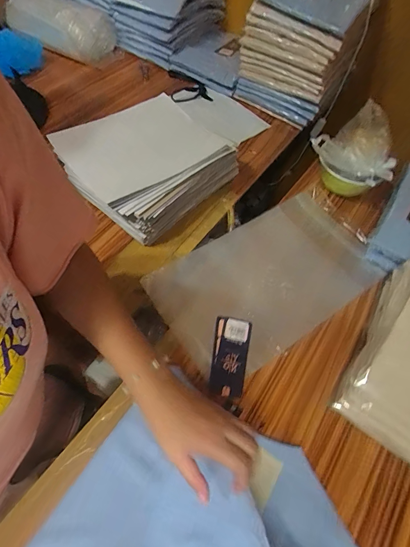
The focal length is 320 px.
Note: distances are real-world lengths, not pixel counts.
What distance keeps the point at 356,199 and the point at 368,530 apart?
0.557 meters

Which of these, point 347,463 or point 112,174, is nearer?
point 347,463

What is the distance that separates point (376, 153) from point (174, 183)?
15.24 inches

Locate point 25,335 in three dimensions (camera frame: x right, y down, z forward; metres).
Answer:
(-0.128, 0.044, 0.229)

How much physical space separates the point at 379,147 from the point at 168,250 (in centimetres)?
44.1

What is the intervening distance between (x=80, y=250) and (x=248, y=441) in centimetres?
28.0

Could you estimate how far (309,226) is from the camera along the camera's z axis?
649 millimetres

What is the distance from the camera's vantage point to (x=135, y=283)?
0.544 metres

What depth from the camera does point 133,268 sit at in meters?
0.558

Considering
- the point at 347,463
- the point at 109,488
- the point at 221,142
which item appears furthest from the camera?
the point at 221,142

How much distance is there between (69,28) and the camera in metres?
0.850

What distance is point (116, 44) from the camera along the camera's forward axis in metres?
0.944

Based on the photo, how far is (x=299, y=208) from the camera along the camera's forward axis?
662mm

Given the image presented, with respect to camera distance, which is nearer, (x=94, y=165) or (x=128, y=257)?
(x=128, y=257)

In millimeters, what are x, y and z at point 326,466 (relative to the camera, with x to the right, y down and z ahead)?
(164, 260, 433)

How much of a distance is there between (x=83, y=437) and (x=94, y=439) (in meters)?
0.015

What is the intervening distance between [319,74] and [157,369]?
0.723 m

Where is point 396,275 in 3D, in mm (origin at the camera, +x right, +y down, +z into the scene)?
(311, 4, 521)

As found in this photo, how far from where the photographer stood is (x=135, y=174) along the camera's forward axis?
663 millimetres

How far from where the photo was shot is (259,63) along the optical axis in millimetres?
772

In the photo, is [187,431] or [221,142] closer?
[187,431]

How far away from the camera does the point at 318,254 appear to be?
609 millimetres

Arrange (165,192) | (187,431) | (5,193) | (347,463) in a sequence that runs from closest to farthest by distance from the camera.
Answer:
(5,193) → (187,431) → (347,463) → (165,192)
